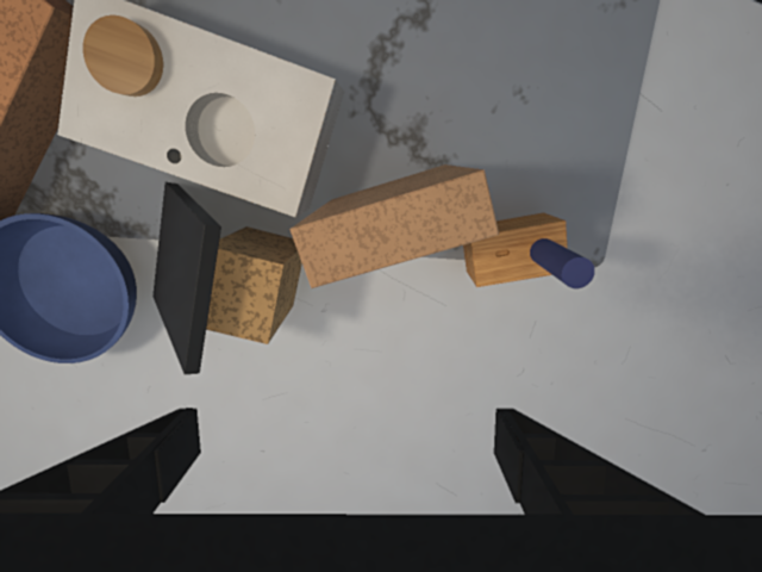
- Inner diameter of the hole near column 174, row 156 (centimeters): 1.0
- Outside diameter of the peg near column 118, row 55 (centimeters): 4.4
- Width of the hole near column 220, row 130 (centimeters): 4.7
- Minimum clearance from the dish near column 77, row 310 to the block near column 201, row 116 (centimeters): 6.5
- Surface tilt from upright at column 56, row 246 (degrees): 90
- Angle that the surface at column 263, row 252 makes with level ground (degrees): 90
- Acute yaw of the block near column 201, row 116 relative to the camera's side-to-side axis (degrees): 19
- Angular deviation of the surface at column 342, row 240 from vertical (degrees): 90
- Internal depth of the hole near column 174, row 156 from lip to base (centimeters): 1.9
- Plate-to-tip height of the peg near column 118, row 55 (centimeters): 1.1
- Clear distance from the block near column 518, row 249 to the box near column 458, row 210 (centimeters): 2.1
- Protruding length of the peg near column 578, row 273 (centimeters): 6.2
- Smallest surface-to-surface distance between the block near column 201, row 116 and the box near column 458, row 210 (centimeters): 1.5
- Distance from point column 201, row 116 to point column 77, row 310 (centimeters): 21.3
